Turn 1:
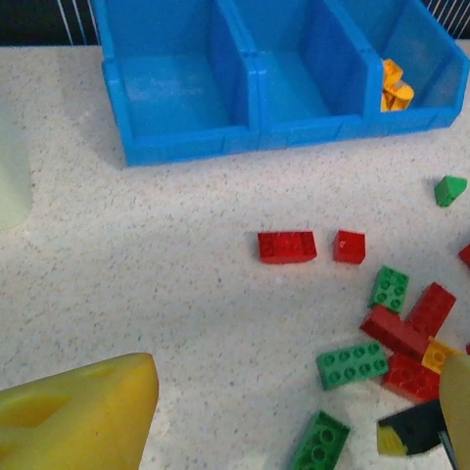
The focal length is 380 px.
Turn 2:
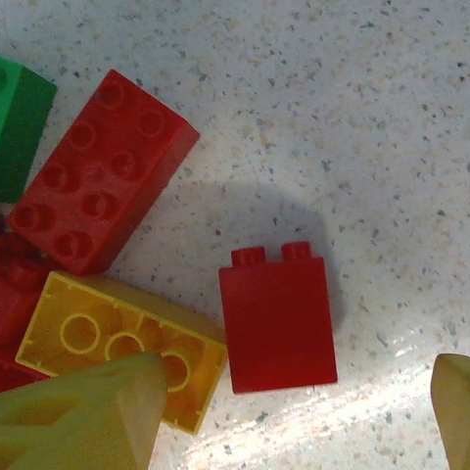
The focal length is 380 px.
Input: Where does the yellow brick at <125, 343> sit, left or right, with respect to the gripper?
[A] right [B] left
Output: [B] left
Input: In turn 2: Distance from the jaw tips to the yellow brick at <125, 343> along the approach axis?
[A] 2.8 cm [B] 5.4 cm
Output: [A] 2.8 cm
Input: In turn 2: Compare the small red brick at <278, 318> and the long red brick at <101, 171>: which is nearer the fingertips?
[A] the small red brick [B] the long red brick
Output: [A] the small red brick
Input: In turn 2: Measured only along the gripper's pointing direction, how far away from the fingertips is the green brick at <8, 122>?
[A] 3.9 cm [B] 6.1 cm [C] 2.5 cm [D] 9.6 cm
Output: [B] 6.1 cm
